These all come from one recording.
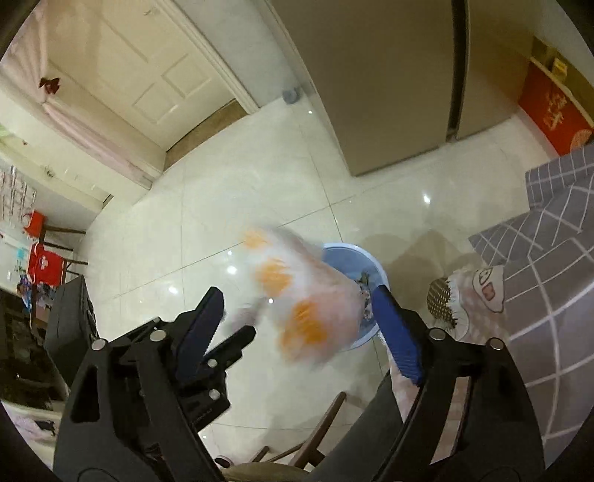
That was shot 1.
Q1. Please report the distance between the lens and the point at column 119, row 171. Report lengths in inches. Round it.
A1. 48

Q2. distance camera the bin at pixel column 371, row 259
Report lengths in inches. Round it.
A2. 19

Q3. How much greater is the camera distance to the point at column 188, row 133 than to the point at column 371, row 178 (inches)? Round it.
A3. 27

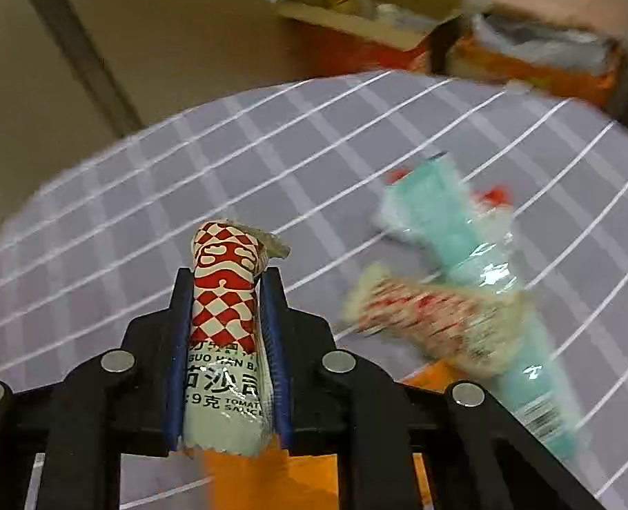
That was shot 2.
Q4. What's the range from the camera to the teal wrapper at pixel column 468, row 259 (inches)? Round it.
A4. 7

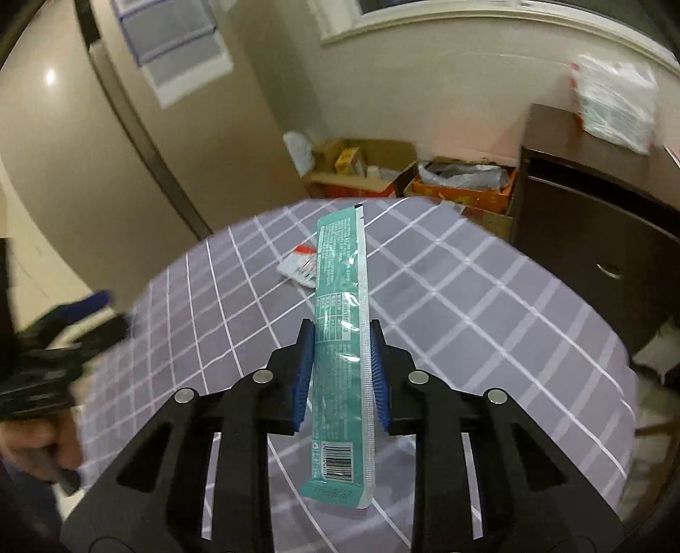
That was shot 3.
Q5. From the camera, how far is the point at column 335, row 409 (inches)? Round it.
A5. 4

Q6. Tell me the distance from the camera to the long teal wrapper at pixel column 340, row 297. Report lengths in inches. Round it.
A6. 5

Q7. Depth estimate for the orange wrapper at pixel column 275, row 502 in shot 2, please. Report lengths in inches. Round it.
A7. 6

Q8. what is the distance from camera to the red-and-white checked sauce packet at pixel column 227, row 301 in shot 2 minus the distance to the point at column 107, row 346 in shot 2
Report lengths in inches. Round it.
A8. -4

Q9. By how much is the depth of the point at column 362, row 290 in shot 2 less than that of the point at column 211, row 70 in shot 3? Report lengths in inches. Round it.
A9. 17

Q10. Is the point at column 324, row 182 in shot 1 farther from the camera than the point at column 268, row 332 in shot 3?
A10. yes

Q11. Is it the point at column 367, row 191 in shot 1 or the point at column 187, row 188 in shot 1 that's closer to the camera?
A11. point at column 367, row 191 in shot 1

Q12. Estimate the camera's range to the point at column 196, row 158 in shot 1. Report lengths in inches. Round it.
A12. 53

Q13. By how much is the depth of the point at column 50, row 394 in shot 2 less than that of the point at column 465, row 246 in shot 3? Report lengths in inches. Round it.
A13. 5

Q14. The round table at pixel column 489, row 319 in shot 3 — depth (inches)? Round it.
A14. 6

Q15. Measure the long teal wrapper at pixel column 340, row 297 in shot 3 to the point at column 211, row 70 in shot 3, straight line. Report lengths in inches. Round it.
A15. 36

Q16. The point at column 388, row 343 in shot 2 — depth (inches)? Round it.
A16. 7

